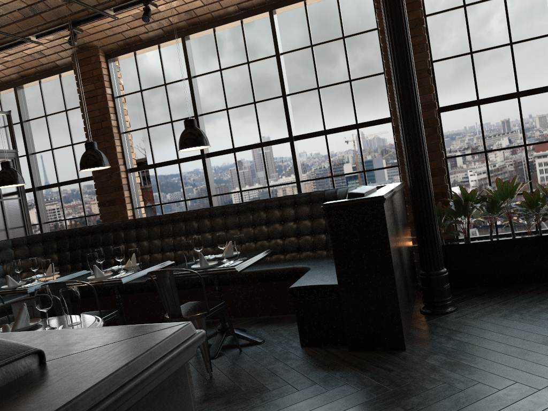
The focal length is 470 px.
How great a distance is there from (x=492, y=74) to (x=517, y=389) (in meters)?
3.55

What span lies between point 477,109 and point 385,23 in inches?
66.0

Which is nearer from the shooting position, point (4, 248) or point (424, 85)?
point (424, 85)

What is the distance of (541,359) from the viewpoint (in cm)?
298

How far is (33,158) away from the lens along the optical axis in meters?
7.27

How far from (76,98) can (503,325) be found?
618cm

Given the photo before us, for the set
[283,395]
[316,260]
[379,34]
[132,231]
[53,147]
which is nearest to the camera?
[283,395]

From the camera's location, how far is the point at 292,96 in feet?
19.1

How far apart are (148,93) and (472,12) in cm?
413

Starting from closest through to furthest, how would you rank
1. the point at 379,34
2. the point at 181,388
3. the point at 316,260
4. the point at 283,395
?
the point at 181,388 < the point at 283,395 < the point at 316,260 < the point at 379,34

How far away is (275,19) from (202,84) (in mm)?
1246

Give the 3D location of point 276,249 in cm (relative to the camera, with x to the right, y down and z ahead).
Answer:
(3, 49, 536)

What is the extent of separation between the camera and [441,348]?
135 inches

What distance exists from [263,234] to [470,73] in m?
2.88

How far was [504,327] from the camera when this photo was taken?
360 centimetres

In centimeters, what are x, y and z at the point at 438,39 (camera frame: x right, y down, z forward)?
(180, -182, 522)

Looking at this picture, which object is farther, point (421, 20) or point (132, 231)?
point (132, 231)

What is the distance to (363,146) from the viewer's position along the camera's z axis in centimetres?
560

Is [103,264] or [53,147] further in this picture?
[53,147]

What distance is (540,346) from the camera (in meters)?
3.17

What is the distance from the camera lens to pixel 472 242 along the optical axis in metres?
4.75

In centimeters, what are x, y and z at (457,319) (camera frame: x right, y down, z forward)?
(153, 95, 396)

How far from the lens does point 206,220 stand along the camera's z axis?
573 cm
